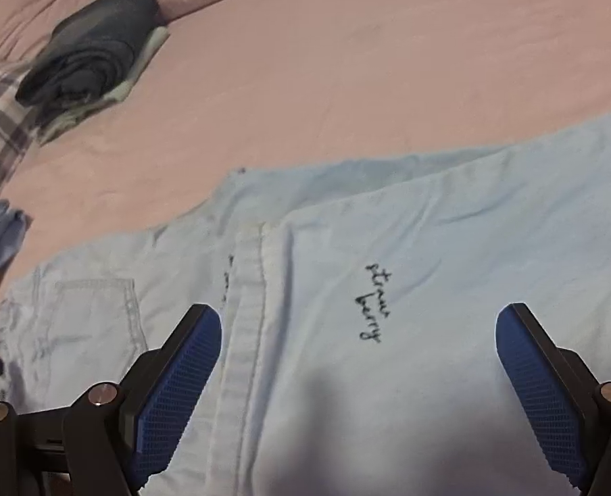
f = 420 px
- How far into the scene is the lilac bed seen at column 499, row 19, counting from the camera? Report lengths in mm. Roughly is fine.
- Estimated at 276 millimetres.
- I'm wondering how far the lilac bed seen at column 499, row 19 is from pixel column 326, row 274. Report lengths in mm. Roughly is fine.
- Straight line: 252 millimetres.
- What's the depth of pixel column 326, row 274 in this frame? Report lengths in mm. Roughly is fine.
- Somewhere near 220 millimetres.
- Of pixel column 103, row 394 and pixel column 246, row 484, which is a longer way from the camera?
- It's pixel column 246, row 484.
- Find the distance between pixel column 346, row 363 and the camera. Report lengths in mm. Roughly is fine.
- Looks like 188 millimetres.
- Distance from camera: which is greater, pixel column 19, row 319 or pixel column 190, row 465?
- Pixel column 19, row 319 is the farther one.
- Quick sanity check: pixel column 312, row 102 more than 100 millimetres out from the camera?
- Yep
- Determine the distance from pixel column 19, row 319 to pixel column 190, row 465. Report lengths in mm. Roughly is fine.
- Best guess: 243 millimetres.
